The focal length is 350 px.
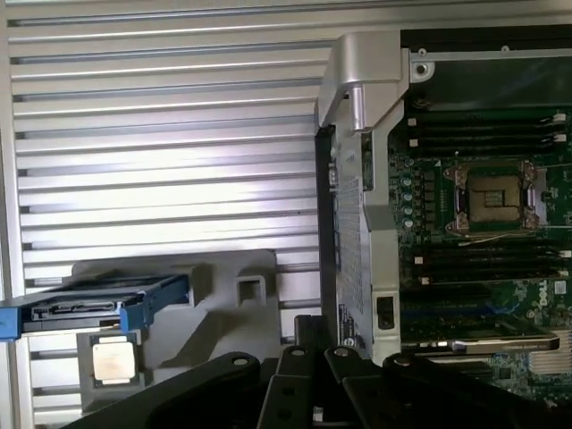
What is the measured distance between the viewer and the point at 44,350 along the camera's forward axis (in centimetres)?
38.0

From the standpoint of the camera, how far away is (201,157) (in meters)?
0.375

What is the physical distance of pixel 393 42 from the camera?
20.6 centimetres

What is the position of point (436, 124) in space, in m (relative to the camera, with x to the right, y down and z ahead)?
(0.153, -0.095, 0.355)

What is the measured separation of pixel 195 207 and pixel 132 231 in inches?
2.84

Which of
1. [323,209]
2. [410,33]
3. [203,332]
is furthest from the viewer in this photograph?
[323,209]

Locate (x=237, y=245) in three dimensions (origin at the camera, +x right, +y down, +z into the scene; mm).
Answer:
(-52, 29, 377)

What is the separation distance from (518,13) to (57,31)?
0.497 meters

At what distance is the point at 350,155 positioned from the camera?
0.254 metres

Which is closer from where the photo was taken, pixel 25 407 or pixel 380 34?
pixel 380 34

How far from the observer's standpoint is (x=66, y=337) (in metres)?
0.379

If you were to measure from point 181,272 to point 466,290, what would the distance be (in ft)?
0.951

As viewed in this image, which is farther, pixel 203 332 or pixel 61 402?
pixel 61 402

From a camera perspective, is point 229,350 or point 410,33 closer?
point 410,33

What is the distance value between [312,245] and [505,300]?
0.209 meters

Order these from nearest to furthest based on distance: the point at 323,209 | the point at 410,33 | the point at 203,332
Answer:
the point at 410,33 → the point at 203,332 → the point at 323,209

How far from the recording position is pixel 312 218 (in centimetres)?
37.7

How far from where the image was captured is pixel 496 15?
0.373 meters

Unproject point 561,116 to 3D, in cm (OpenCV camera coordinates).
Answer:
(27.1, -10.0, 34.1)

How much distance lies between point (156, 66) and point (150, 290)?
0.247 meters

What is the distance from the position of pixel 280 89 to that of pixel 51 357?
38.3 centimetres

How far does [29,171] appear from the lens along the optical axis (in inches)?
14.88

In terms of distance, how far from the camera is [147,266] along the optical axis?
376mm
